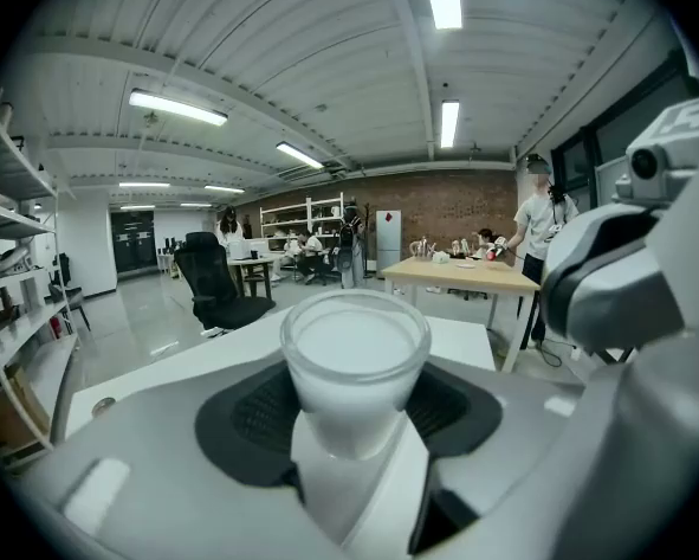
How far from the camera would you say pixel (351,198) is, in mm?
The camera is 3845 mm from pixel (351,198).
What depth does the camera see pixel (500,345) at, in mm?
The depth is 1264 mm.
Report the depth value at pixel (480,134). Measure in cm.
That's 186.8 cm.
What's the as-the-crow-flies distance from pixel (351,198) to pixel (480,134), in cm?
282.4 cm or so.
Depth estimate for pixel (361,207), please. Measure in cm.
Its depth is about 381.2 cm.
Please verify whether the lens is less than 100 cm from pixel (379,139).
No
